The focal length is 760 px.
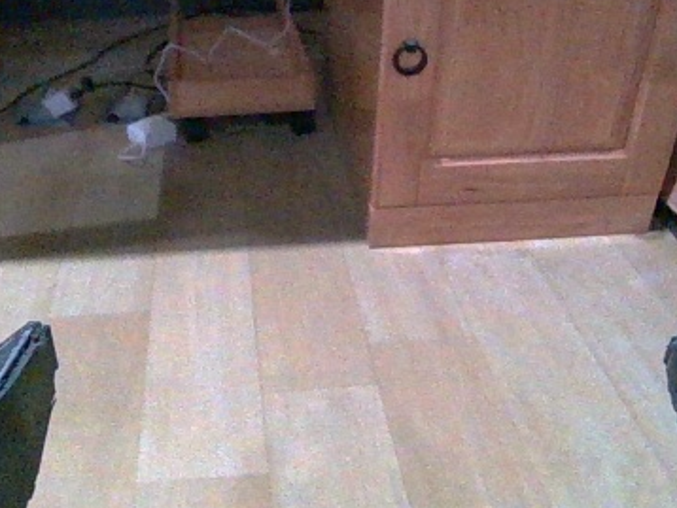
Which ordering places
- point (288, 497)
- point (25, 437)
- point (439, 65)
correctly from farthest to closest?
point (439, 65), point (288, 497), point (25, 437)

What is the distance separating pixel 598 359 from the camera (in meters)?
0.896

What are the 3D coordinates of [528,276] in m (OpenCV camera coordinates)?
(0.250, 0.028, 1.021)

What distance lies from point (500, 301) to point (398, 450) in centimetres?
28.3

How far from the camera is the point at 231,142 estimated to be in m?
1.315

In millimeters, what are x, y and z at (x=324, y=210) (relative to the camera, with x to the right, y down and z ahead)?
(-23, -67, 1141)

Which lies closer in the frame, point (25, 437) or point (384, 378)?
point (25, 437)

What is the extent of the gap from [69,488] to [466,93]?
63.2 centimetres

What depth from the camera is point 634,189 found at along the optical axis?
1049mm

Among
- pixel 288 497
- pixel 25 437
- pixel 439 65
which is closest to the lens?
pixel 25 437

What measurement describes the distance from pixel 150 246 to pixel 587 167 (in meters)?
0.607

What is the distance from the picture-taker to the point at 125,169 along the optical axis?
123.0 centimetres

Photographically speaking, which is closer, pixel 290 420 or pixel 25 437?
pixel 25 437

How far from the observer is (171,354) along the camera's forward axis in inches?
34.69

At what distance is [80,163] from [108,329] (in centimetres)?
43.8

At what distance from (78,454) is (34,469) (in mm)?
721

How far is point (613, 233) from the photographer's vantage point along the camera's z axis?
3.602ft

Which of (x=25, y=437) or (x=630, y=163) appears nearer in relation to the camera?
(x=25, y=437)

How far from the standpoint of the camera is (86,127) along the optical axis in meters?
1.351

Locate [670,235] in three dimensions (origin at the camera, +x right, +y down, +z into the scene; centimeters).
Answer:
(47.3, -2.9, 110.3)

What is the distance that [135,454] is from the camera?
0.762 m

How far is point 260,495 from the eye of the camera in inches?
28.77

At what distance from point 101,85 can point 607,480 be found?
1184 millimetres
